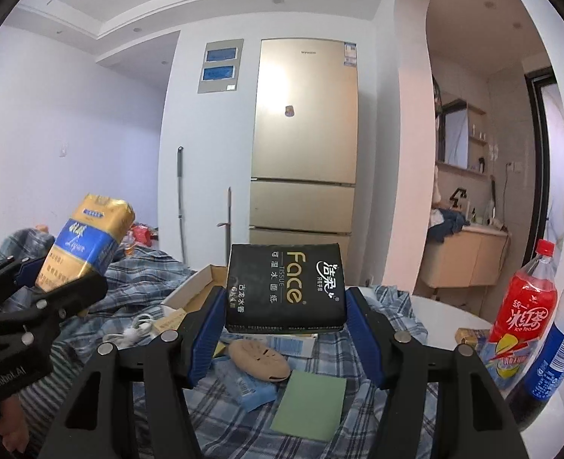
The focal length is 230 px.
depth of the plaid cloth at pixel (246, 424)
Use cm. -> 17.7
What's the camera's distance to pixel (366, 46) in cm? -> 135.6
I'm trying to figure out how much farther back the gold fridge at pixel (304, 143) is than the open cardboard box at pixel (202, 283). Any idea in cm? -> 62.8
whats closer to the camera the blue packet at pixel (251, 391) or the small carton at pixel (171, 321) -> blue packet
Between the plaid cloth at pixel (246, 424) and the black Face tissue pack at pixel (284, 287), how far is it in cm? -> 18.7
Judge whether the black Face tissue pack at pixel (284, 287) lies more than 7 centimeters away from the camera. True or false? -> True
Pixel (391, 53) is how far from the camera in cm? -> 105.2
